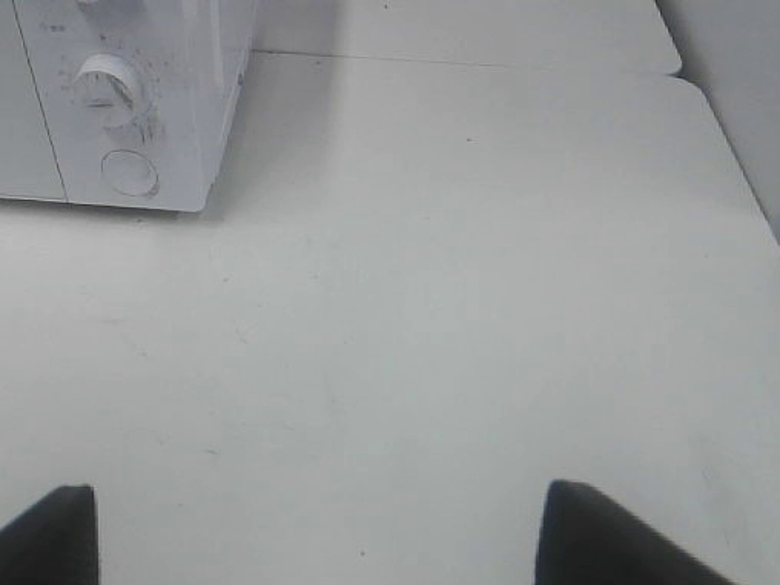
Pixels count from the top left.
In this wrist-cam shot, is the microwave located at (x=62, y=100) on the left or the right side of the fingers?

That's left.

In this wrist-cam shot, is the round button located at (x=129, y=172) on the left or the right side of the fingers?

That's left.

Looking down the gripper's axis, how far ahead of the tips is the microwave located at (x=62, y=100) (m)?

Still 0.384 m.

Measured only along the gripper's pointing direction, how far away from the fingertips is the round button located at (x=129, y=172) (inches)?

16.0 in from the fingertips.

